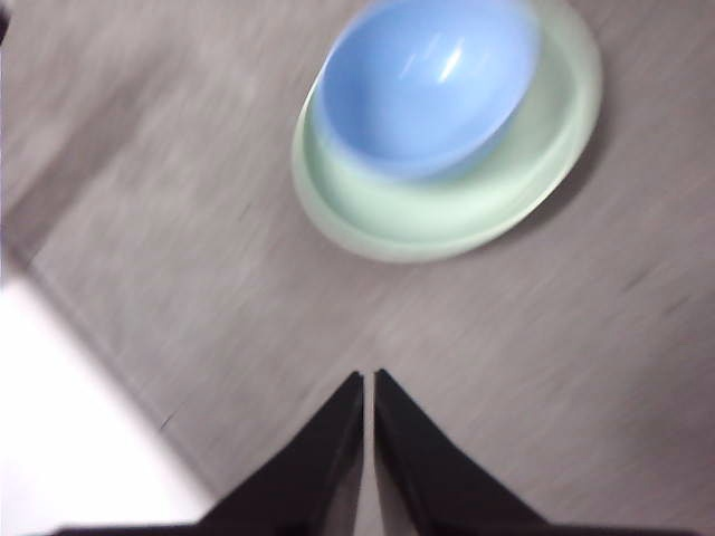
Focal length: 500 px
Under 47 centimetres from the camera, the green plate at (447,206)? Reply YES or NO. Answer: YES
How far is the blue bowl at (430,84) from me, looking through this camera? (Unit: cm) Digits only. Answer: 36.7
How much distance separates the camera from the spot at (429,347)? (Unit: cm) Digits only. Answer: 31.4
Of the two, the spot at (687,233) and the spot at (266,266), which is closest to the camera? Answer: spot at (687,233)
